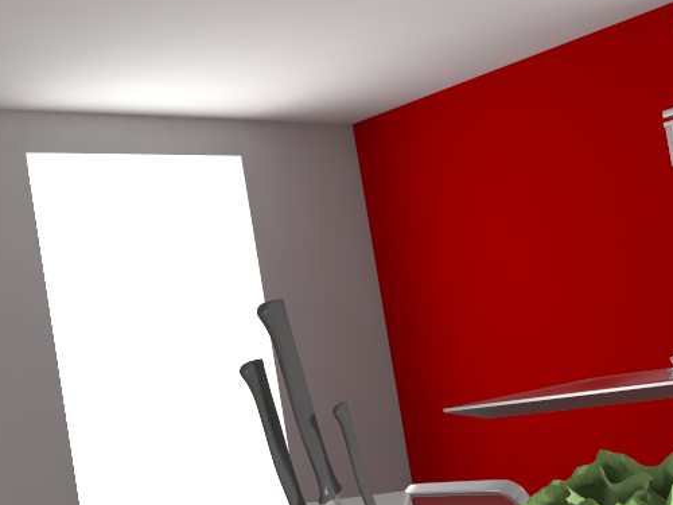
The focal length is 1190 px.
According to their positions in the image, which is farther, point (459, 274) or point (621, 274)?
point (459, 274)

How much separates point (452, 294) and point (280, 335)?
5844 millimetres

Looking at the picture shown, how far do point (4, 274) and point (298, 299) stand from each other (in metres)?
1.76

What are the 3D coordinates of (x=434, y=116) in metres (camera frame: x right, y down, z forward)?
(0.54, -0.75, 6.64)

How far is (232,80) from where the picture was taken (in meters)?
5.65

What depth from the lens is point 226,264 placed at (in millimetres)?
6562

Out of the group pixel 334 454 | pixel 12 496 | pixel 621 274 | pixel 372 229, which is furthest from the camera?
pixel 372 229

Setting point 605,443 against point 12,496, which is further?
point 605,443

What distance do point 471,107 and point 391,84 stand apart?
0.49 meters

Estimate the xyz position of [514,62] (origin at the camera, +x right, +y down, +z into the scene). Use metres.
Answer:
(0.92, -0.97, 6.25)

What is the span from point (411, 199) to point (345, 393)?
116 centimetres

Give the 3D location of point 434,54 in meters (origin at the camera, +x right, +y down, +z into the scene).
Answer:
(0.47, -0.95, 5.81)

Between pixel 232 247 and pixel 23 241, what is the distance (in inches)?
55.0

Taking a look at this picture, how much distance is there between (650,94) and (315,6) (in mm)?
1835

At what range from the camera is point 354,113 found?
6.82m

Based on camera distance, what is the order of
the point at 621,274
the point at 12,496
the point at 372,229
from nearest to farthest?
the point at 12,496, the point at 621,274, the point at 372,229

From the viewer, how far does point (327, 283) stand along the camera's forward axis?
670 cm

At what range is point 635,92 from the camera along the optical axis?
5.76 meters

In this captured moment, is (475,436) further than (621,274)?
Yes

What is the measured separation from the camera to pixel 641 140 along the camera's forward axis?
5.74 metres

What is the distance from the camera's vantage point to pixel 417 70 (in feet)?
19.9

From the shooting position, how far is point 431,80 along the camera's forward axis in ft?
20.7

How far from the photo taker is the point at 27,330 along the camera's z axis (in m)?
5.34
